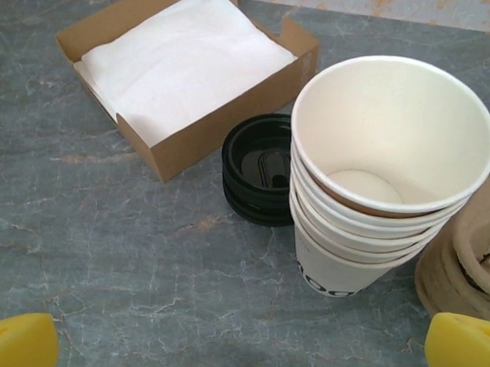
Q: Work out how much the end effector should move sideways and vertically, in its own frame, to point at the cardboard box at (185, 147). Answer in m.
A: Move the gripper 0.051 m left and 0.048 m down.
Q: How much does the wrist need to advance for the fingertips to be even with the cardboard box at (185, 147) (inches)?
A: 10.4 in from the fingertips.
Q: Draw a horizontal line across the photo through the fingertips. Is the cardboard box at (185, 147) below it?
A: No.
